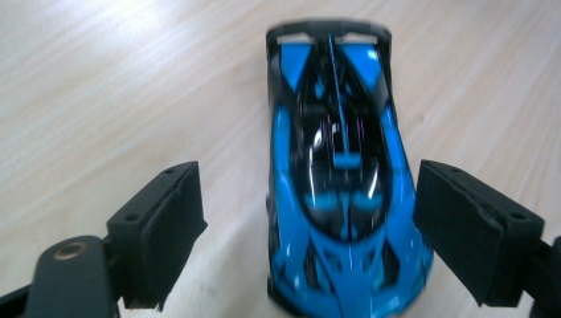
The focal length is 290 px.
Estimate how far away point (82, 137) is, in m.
0.162
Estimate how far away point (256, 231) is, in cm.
14.2
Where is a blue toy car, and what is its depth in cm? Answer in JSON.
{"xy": [351, 255], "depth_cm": 11.7}
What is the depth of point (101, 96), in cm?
17.5
